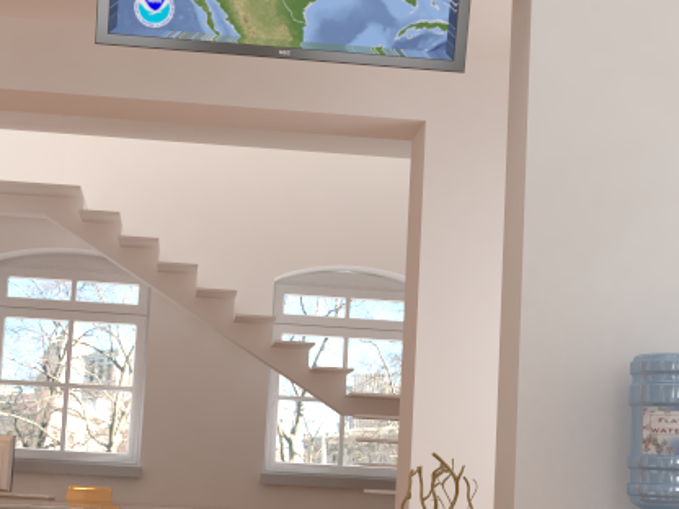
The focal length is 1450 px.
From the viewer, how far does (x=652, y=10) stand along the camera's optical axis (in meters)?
5.70

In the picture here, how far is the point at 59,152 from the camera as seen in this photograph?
11.8 m

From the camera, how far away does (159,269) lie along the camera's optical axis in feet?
35.9

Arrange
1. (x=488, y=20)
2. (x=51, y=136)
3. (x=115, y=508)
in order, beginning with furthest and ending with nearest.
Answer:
(x=51, y=136)
(x=115, y=508)
(x=488, y=20)

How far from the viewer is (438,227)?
8.00 metres

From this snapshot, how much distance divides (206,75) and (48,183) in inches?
120

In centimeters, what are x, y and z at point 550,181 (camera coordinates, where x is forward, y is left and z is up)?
(555, -81, 28)

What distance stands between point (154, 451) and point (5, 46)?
15.0 ft

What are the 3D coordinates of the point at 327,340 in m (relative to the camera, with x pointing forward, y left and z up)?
(13.93, 0.12, -0.83)

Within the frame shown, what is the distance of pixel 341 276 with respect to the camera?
40.2ft

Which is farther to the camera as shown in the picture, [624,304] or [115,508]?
[115,508]

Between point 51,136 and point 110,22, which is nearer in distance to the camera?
point 110,22

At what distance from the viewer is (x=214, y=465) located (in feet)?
37.9

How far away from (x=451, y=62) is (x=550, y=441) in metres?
1.47

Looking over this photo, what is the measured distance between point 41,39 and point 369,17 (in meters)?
3.01

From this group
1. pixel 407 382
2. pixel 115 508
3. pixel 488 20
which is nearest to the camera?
pixel 488 20

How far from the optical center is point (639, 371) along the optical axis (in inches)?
203

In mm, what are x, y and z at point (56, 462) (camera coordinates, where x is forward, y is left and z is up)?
(11771, 2317, -1703)

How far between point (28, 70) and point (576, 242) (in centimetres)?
362

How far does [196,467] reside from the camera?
11.5 meters

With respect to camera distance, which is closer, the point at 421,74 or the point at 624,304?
the point at 624,304

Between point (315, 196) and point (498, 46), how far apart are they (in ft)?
13.7

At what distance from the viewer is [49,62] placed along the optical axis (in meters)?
7.89
